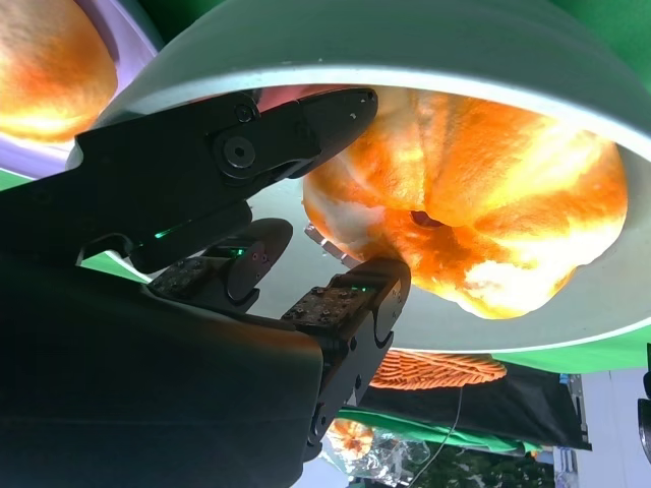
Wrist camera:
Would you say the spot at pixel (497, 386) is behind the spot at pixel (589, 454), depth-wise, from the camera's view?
No

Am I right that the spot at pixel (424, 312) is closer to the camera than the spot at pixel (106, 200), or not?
No

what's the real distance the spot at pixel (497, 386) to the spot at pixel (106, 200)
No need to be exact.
108 centimeters

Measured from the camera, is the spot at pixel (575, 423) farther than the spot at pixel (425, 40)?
Yes

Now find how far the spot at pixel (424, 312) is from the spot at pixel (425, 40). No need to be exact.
15 centimeters

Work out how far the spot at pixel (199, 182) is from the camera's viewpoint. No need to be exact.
7 centimeters

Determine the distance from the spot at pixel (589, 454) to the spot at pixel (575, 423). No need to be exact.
167 centimeters

